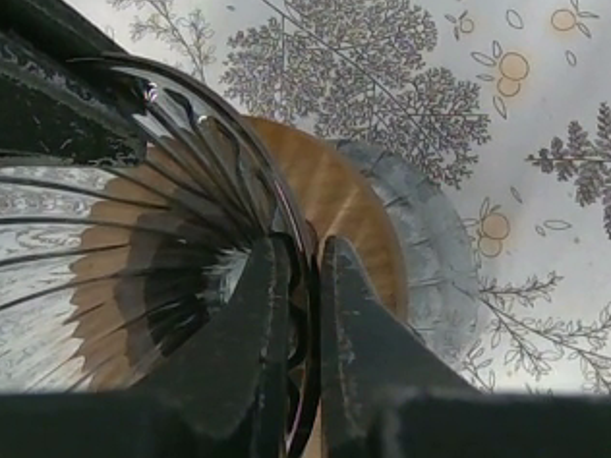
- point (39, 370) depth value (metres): 0.20
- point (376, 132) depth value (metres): 0.30
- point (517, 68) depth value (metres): 0.28
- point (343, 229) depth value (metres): 0.19
